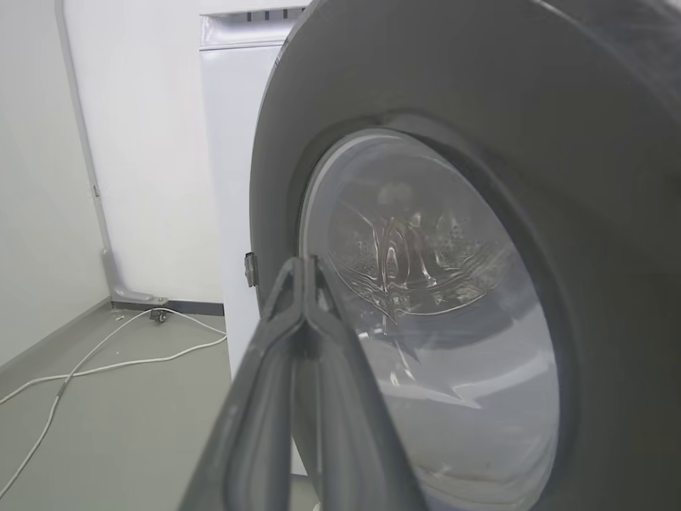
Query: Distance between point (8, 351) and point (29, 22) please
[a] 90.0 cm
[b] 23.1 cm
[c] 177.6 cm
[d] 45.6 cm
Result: [a]
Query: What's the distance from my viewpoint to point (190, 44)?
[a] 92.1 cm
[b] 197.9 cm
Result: [a]
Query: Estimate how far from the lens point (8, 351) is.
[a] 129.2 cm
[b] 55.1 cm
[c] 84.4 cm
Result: [c]
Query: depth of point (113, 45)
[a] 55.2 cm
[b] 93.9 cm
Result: [b]
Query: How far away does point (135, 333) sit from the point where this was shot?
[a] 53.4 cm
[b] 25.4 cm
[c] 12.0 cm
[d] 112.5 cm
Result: [d]
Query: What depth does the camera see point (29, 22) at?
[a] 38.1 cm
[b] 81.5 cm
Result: [b]
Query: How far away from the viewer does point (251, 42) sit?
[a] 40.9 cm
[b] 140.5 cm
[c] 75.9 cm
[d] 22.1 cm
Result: [a]
